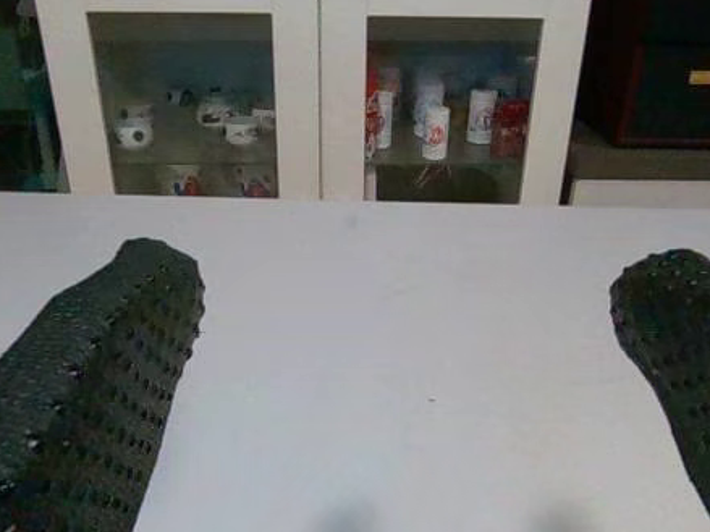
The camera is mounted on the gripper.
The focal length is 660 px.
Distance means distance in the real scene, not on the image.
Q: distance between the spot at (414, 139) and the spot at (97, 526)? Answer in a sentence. Between the spot at (414, 139) and the spot at (97, 526), the distance is 0.945 m.
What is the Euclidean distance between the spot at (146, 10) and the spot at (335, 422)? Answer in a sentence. A straight line from the spot at (146, 10) to the spot at (335, 422) would be 0.724 m long.
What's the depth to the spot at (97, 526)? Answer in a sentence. Relative to the camera, the spot at (97, 526) sits at a depth of 0.074 m.
